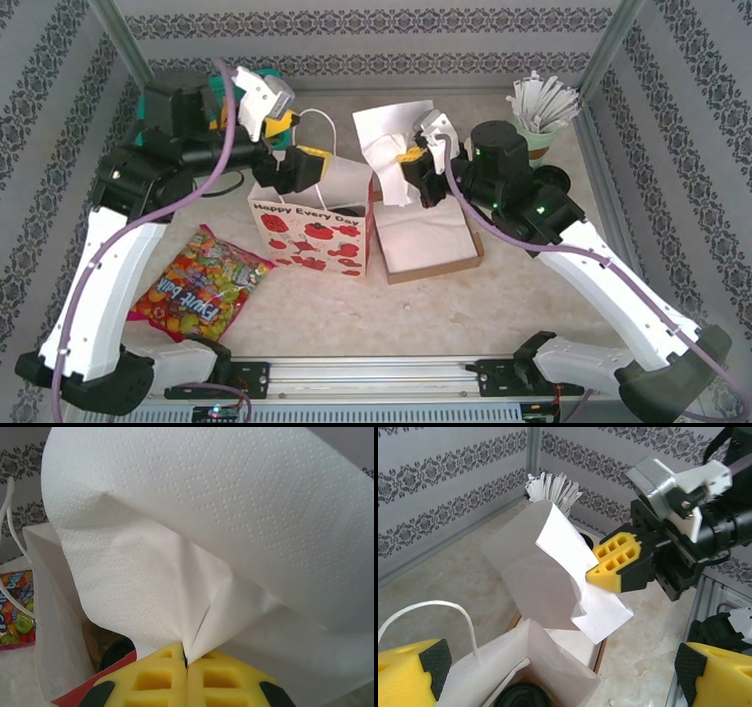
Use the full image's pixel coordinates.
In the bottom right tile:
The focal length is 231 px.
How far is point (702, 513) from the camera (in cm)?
23.1
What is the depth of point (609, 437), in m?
0.696
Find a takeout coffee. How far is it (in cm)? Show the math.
Position in the image: (521, 697)
Opposite edges: (499, 694), (547, 694)
Apparent size = 547 − 499 = 48 px
Real size ≈ 7.3 cm
Depth = focal length × real size ÷ apparent size = 231 × 7.3 ÷ 48 = 35.1 cm
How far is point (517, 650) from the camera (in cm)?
33.0
